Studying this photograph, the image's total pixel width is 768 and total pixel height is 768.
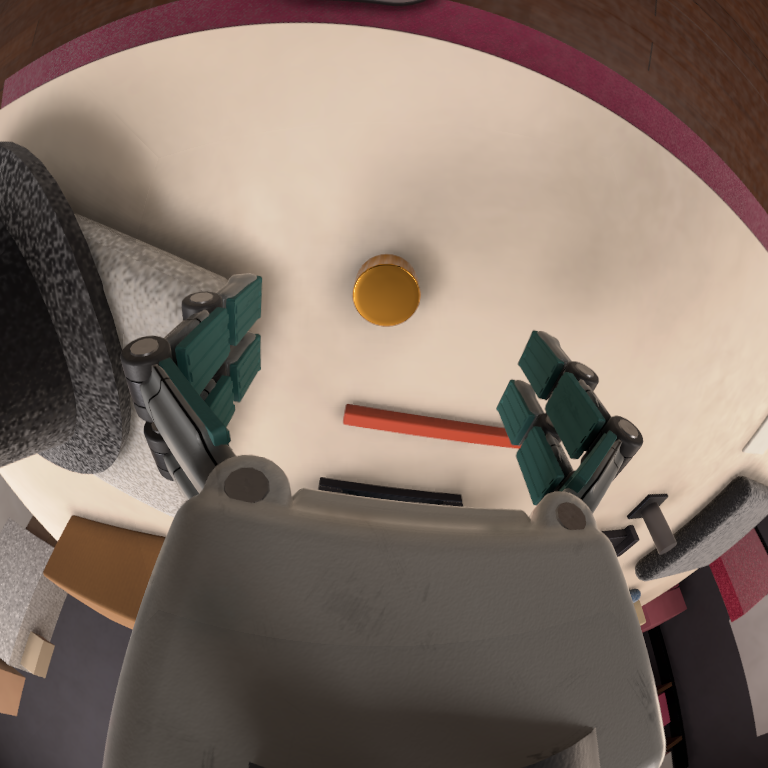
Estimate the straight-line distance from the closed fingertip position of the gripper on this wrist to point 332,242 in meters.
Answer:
0.10

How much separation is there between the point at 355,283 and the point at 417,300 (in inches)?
1.56

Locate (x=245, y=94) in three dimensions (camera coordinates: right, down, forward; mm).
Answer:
(-87, -182, 141)

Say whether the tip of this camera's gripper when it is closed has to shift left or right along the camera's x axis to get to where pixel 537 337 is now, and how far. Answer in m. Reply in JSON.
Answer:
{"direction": "right", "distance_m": 0.064}

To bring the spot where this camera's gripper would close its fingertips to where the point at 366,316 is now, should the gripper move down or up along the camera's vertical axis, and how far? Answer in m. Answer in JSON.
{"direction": "up", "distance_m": 0.026}

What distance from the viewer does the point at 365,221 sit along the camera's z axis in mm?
196

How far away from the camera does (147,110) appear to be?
0.14m

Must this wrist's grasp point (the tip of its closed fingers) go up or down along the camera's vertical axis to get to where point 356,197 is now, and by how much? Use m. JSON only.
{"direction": "up", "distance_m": 0.101}

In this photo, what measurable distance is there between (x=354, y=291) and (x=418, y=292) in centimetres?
3.9

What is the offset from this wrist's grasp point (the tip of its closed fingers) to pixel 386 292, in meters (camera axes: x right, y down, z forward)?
(-0.002, -0.039, 0.051)

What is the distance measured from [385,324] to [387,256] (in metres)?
0.04

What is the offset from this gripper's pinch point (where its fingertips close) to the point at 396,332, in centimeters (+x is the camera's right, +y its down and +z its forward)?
(0.5, -2.1, 9.6)

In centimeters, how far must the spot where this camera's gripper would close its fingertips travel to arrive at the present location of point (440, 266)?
9.7

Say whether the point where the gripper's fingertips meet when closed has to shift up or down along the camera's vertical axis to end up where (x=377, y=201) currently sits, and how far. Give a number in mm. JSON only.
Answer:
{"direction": "up", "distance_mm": 98}

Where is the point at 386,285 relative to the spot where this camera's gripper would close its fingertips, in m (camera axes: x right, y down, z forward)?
(-0.002, -0.043, 0.048)

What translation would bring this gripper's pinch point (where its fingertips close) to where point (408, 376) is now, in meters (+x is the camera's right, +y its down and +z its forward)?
(0.016, 0.010, 0.118)

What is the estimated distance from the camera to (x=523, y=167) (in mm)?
170

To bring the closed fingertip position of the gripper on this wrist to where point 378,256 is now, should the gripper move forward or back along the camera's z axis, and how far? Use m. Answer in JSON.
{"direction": "forward", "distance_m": 0.059}

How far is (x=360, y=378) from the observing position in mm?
268

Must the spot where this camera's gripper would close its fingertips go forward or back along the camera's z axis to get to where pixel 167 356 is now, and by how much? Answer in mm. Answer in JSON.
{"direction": "back", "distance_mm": 73}
